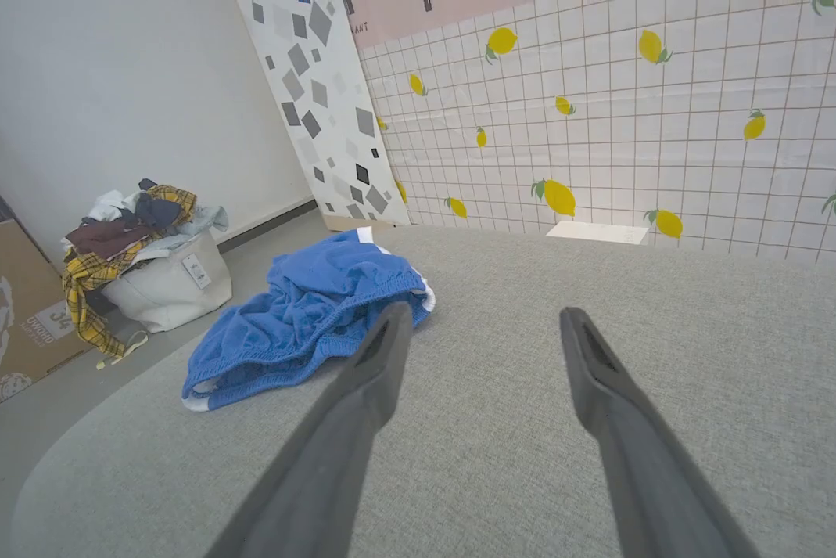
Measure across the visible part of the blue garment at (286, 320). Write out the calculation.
Real size ≈ 18.9 cm
Endpoints: (188, 370), (406, 260)
Apparent size = √((406 - 188)² + (370 - 260)²) = 244 px
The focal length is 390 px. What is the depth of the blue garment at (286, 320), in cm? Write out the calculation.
Depth = focal length × real size / apparent size = 390 × 18.9 / 244 = 30.2 cm
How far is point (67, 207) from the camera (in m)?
1.35
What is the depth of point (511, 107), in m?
0.90
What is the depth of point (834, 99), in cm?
57.7
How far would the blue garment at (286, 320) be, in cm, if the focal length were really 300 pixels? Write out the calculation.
Depth = focal length × real size / apparent size = 300 × 18.9 / 244 = 23.2 cm
